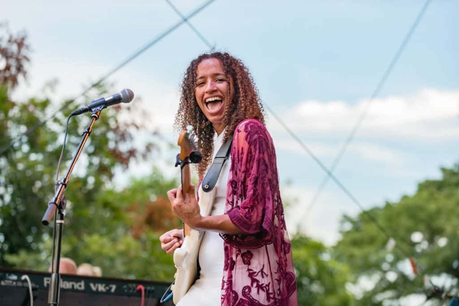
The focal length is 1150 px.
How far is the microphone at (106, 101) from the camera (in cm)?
604.0
